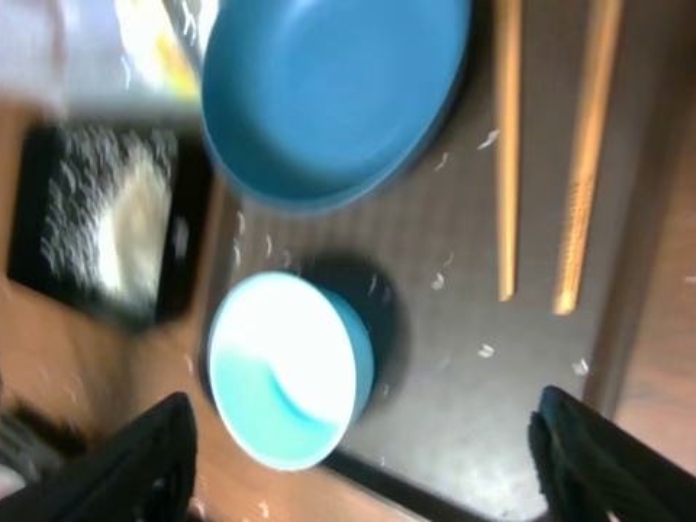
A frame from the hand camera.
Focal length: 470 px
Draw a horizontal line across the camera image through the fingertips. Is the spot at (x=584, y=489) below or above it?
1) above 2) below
2
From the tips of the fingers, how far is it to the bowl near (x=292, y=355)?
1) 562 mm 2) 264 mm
2
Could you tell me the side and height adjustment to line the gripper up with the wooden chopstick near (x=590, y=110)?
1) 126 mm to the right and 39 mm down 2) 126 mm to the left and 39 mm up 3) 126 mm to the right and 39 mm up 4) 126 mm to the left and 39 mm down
3
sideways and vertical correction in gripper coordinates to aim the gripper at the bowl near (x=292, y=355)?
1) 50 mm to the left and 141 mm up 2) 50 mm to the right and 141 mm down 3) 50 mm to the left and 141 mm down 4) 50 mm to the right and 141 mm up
3
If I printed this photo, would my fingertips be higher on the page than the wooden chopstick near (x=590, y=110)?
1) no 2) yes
1
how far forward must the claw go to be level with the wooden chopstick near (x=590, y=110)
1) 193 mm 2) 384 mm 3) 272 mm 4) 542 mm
1
